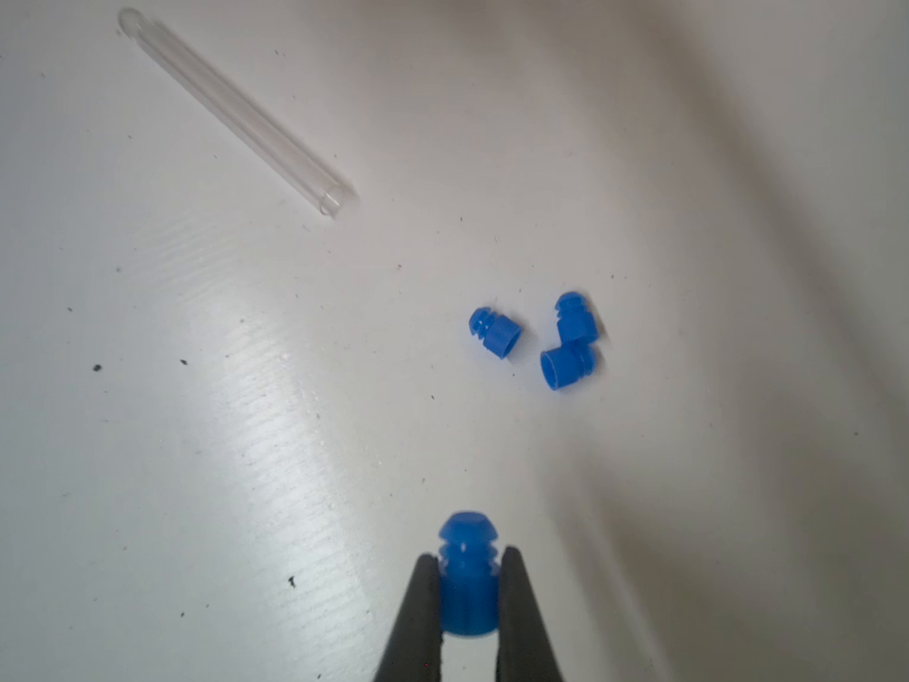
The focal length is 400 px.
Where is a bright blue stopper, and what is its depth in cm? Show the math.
Location: (469, 570)
Endpoints: (440, 574), (498, 573)
Size in the image = sqrt((498 - 440)**2 + (574 - 573)**2) = 58 px
Physical size ~ 1.2 cm
Distance from the camera = focal length * physical size / size in the image = 400 * 1.2 / 58 = 8.3 cm
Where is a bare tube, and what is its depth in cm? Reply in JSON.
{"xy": [199, 78], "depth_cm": 19.7}
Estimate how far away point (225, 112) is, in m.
0.19
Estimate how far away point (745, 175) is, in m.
0.18
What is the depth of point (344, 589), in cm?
16.3
